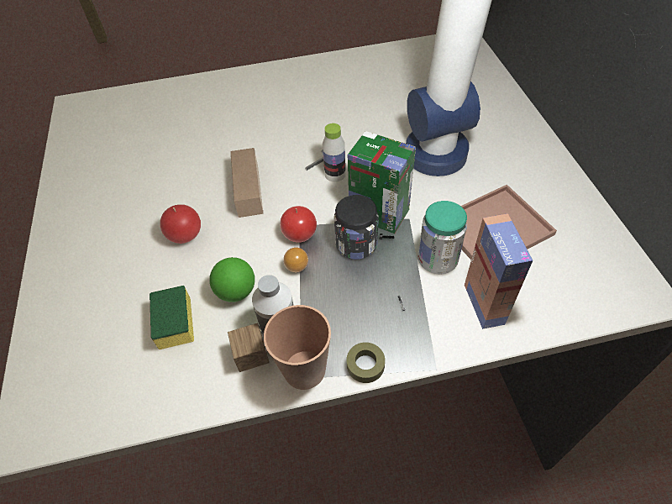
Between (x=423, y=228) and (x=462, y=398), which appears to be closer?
(x=423, y=228)

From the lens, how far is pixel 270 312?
750 mm

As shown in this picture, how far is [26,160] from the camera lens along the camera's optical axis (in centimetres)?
240.6

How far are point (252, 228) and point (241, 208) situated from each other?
41mm

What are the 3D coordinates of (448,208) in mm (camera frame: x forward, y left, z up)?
(820, -179, 68)

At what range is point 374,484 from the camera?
148.4cm

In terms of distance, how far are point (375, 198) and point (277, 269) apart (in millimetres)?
210

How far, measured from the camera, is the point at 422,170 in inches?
40.30

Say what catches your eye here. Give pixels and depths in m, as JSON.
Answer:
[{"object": "cup", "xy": [298, 344], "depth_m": 0.788}, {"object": "jar", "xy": [356, 227], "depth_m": 0.841}, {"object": "box", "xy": [496, 270], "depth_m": 0.717}]

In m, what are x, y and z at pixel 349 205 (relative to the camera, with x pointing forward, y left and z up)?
(0.863, -0.022, 0.078)

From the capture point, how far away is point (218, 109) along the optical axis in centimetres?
119.1

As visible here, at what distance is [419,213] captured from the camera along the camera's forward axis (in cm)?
97.1

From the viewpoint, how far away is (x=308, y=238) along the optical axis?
36.40 inches

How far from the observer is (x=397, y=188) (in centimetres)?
85.1

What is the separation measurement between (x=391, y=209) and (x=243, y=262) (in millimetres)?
269

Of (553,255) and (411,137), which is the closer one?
(553,255)

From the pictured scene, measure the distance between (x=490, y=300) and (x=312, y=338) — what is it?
0.883 ft

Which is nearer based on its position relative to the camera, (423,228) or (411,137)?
(423,228)
